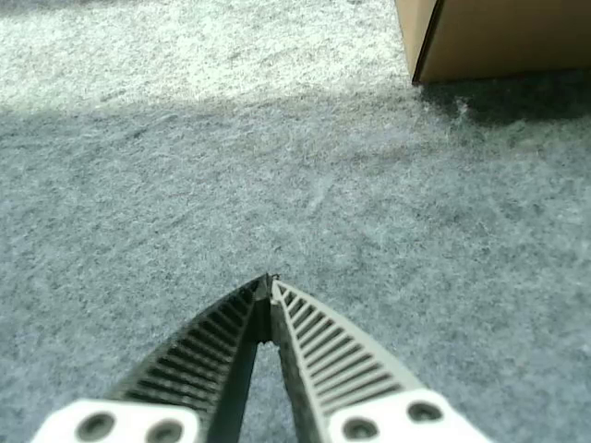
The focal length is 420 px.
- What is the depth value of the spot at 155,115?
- 19.5 cm.
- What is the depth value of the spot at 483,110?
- 18.2 cm.
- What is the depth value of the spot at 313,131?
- 18.5 cm.
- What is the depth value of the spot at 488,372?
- 14.6 cm.
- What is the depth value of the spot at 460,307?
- 15.4 cm.
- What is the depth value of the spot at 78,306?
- 16.6 cm.
